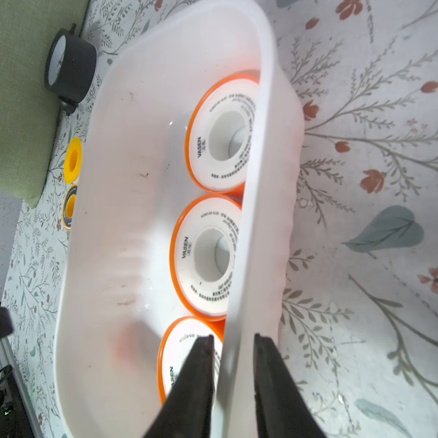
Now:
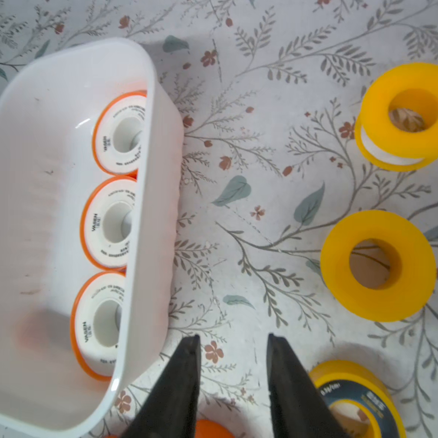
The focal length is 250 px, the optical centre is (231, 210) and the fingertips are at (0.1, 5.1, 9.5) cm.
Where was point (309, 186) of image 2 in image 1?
out of view
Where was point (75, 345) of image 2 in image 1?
[161, 386]
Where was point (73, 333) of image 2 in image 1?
[160, 376]
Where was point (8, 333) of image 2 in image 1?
[106, 343]
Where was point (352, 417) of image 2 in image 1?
out of view
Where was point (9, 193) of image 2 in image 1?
[105, 202]
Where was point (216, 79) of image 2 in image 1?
[364, 38]
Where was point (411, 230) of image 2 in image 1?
out of view
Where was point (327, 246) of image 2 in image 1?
out of view
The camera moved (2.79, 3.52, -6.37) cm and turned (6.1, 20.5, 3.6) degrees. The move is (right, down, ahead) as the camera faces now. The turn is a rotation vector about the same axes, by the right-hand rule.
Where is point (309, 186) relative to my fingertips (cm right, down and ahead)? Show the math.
Same point in image 1: out of view, so can't triangulate
Depth ≈ 18.6 cm
Right of the camera = (x - centre x) · depth / focal length = (309 - 231) · 18.6 / 250 = 5.8 cm
Down from the camera = (y - centre y) · depth / focal length = (186 - 210) · 18.6 / 250 = -1.8 cm
Offset = (right, down, depth) - fingertips = (5.8, -1.8, 18.6) - (0.1, 5.1, 9.5) = (5.7, -6.9, 9.1) cm
Between the fingers? no
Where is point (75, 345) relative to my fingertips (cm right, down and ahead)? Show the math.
Same point in image 1: (161, 386)
Lens distortion: small
Corrected for the turn = (161, 386) rotated by (-6.1, -20.5, -3.6) degrees = (51, 479)
Disparity in y = 479 - 345 = 134 px
Pixels from centre = 479 - 210 = 269 px
Depth = (focal length · move down - pixels from centre · move ahead) / disparity = (250 · 3.52 - 269 · (-6.37)) / 134 = (880 - (-1713.53)) / 134 = 2593.53 / 134 = 19.4 cm
Right of the camera ≈ -12.2 cm
Down from the camera ≈ 9.8 cm
Offset = (right, down, depth) - fingertips = (-12.2, 9.8, 19.4) - (0.1, 5.1, 9.5) = (-12.3, 4.7, 9.9) cm
Between the fingers? no
